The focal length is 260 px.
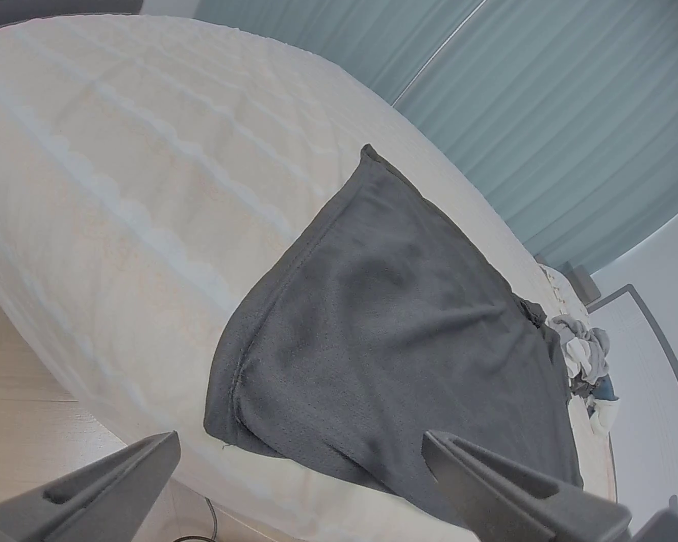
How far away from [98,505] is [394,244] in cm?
26.0

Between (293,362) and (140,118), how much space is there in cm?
21.4

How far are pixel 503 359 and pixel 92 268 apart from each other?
0.390 meters

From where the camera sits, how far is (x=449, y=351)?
0.216m

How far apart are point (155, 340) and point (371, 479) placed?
0.132 meters

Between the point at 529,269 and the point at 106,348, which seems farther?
the point at 529,269

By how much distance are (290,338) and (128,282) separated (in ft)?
0.278

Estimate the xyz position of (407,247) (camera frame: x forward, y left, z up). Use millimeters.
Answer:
(271, -70, 25)

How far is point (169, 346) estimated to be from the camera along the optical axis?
10.1 cm

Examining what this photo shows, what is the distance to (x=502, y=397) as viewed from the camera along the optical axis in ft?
0.796

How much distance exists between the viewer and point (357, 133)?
454 millimetres

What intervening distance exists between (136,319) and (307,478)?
11.8 centimetres

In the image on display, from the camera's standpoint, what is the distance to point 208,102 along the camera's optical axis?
8.90 inches

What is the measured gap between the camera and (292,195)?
21.3cm

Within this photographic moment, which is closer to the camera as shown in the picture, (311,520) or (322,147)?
(311,520)

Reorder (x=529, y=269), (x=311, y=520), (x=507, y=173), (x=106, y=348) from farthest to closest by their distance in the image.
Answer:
(x=507, y=173)
(x=529, y=269)
(x=311, y=520)
(x=106, y=348)

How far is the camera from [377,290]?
194mm

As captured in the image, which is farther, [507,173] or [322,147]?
[507,173]

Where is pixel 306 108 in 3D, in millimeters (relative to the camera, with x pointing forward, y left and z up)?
(375, 43, 248)

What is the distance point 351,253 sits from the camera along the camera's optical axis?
0.202 metres

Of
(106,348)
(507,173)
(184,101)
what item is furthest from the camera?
(507,173)

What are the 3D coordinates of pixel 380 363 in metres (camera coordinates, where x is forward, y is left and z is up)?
(0.158, -0.027, -0.057)

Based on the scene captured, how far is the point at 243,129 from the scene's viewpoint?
23.1 centimetres
